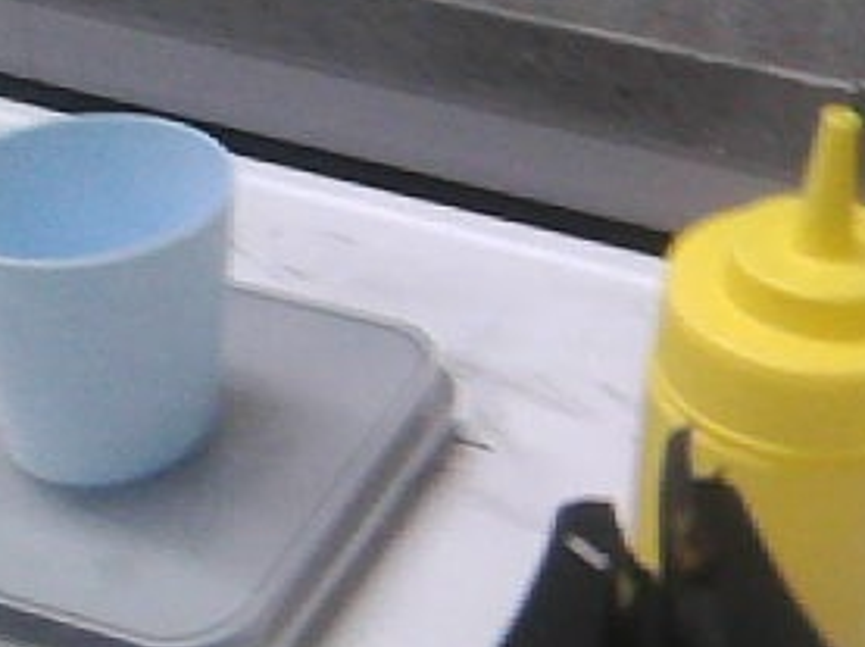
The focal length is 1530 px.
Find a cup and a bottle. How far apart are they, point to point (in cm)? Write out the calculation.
Cup: at (82, 229), depth ≈ 41.5 cm
Bottle: at (810, 336), depth ≈ 28.8 cm
Gap across the image ≈ 18.1 cm
Depth gap = 41.5 − 28.8 = 12.7 cm
Total distance = √(gap across the image² + depth gap²) = √(18.1² + 12.7²) = 22.1 cm
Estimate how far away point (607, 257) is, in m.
0.60
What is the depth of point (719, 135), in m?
0.56
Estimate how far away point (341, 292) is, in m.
0.57
